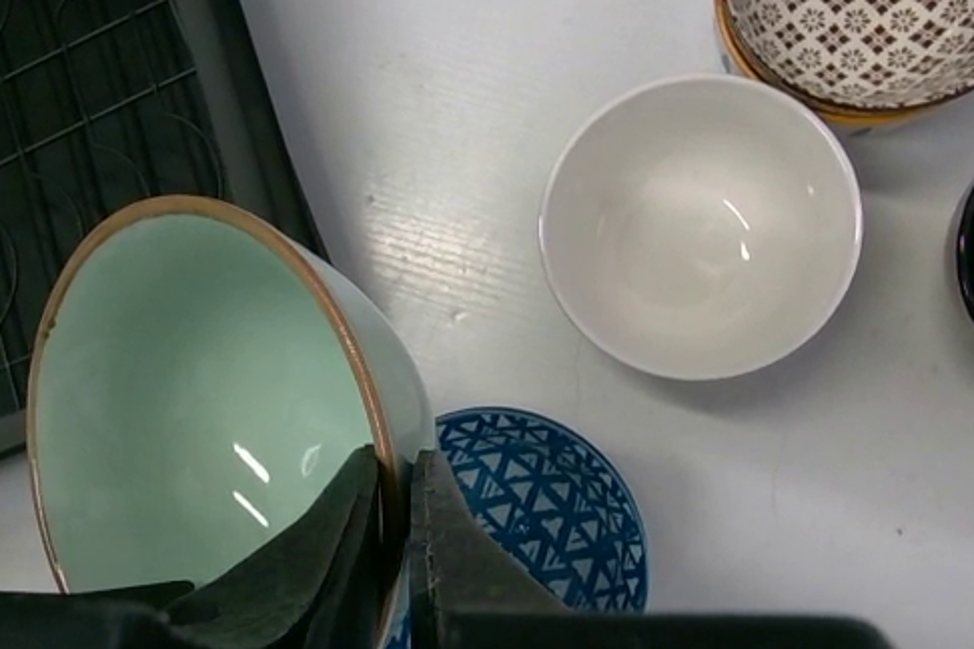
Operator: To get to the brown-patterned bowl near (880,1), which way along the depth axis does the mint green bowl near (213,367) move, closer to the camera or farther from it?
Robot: Farther.
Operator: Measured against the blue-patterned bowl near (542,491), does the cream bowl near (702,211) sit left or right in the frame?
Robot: Right.
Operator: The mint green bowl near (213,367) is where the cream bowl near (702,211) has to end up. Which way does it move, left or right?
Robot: Left.
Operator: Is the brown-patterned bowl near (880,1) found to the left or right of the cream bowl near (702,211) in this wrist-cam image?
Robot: Right.
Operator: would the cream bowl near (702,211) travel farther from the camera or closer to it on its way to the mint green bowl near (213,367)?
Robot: Closer.
